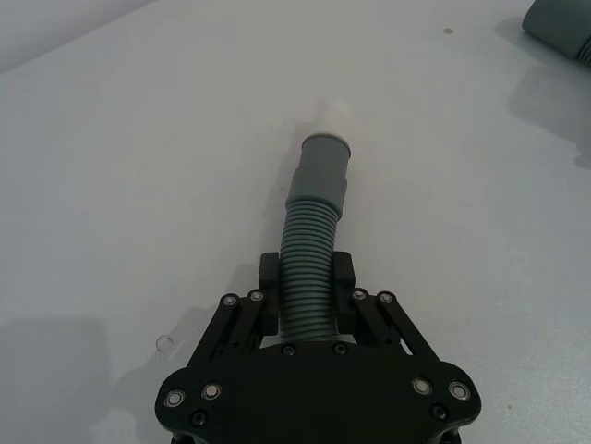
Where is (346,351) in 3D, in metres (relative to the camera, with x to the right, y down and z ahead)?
(0.016, 0.038, 0.108)

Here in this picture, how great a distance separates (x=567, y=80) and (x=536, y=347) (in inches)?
7.07

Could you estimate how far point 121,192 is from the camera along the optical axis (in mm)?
170

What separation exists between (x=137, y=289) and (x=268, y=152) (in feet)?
0.30

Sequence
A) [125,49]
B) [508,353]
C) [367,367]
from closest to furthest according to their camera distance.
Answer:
[367,367]
[508,353]
[125,49]

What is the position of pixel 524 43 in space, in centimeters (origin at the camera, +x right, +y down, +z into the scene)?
(15.6, -12.2, 24.4)

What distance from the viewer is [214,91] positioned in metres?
0.20

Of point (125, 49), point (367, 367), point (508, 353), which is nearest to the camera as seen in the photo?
point (367, 367)

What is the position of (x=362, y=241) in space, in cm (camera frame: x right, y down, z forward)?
(3.0, 0.8, 16.4)

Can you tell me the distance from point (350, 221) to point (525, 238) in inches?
3.37

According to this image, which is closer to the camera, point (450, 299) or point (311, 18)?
point (450, 299)

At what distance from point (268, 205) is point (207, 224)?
0.03 metres

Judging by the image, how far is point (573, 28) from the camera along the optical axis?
0.22 m

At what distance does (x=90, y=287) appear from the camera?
0.492ft

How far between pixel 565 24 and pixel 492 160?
4.63 inches

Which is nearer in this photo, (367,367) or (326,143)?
(367,367)

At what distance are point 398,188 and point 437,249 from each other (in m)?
0.04

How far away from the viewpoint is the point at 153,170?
17.7 centimetres

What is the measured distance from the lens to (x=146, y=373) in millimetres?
138

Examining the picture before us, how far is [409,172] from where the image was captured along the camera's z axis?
0.18 meters

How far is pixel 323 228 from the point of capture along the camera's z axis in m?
0.16

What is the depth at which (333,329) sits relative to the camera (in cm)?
14.7
